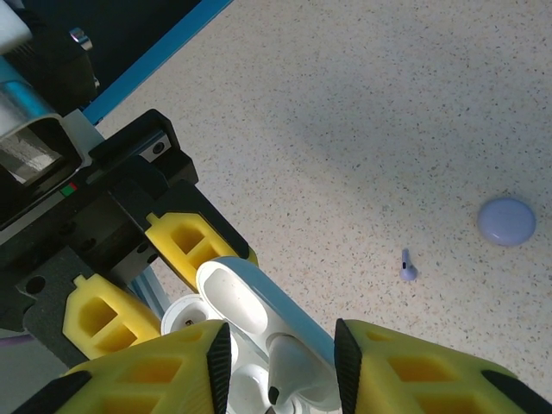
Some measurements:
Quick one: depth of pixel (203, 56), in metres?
~0.568 metres
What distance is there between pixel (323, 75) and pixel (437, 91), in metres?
~0.153 metres
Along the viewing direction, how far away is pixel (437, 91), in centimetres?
~41.4 centimetres
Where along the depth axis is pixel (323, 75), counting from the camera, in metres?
~0.477 metres
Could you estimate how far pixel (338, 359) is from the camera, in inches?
~3.5 inches
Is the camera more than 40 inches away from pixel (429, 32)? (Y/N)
N
